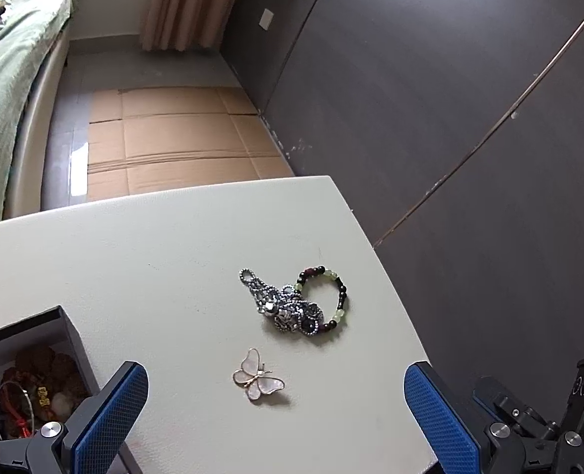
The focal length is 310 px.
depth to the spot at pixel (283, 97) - 1.052 m
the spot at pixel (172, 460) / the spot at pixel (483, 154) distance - 0.665 m
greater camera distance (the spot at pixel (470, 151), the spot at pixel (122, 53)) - The spot at pixel (122, 53)
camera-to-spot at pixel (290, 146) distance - 1.057 m
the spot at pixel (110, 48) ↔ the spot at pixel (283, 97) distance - 0.995 m
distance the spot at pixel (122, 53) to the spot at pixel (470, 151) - 1.569 m
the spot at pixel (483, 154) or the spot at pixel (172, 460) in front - The spot at pixel (172, 460)
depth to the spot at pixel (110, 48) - 1.147 m
